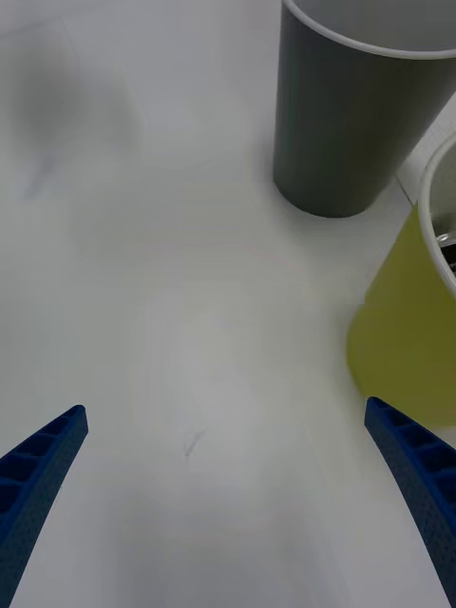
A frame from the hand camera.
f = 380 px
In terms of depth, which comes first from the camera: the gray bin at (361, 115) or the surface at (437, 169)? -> The surface at (437, 169).
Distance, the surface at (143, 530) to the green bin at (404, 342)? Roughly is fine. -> Approximately 28cm.
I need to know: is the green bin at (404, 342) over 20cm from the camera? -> Yes.
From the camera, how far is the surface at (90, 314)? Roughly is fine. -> Approximately 43cm.
